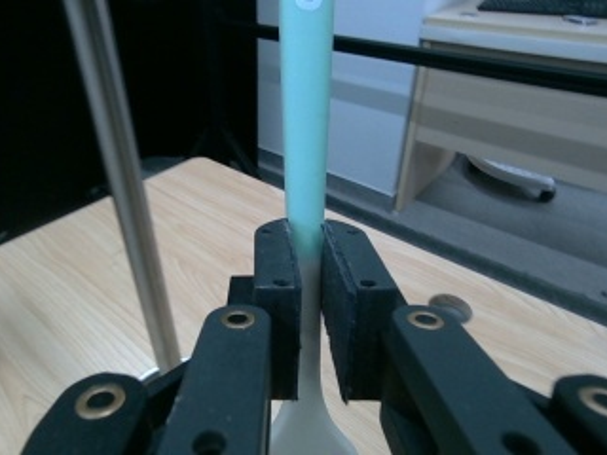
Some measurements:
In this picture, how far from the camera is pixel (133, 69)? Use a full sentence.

The range from the camera to pixel (133, 69) is 1.49 meters.

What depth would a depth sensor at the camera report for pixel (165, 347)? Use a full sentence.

Measured from the camera, pixel (165, 347) is 0.29 meters away.

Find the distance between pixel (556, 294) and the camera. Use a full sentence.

The estimated depth of pixel (556, 294) from the camera is 1.34 meters.

